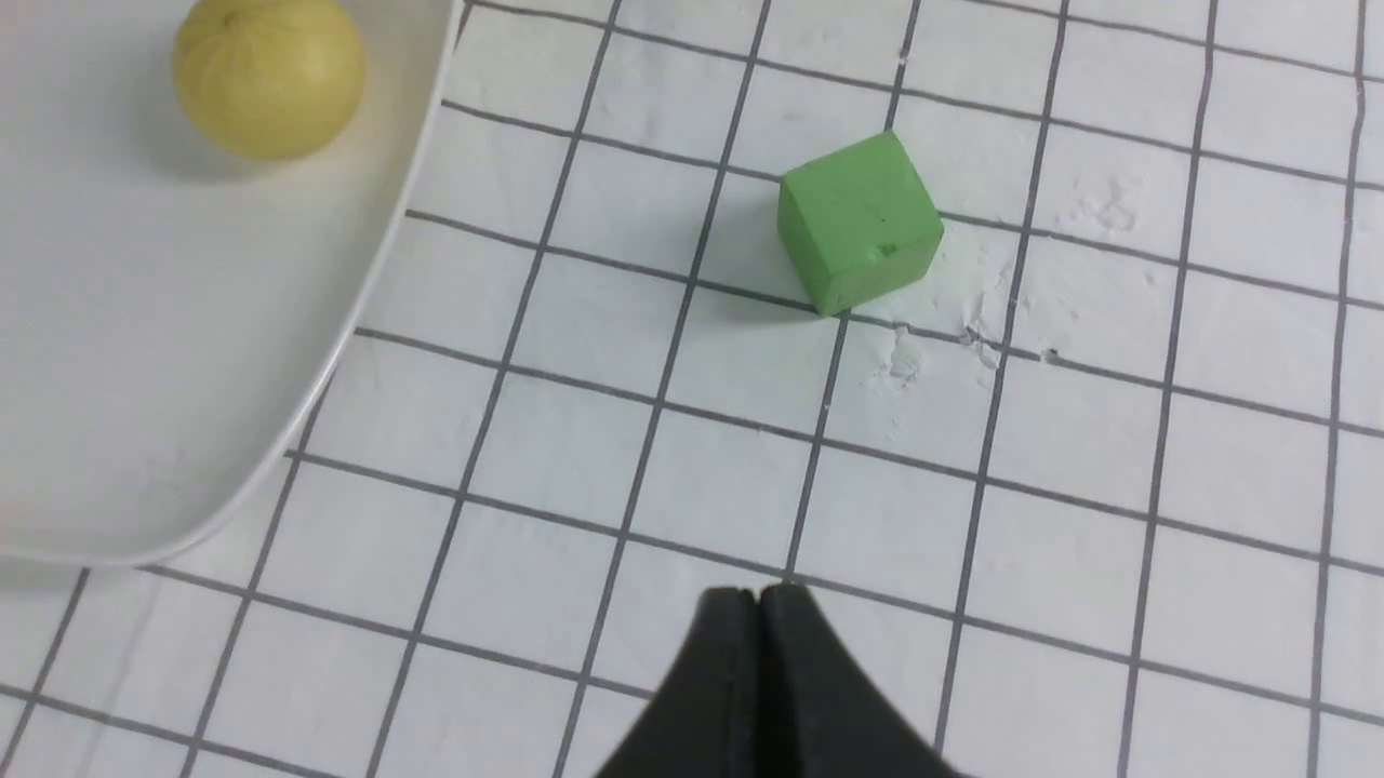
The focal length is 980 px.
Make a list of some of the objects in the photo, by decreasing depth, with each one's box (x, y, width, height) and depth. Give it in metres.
- white plastic tray: [0, 0, 460, 564], 0.301 m
- green cube: [777, 131, 167, 185], 0.271 m

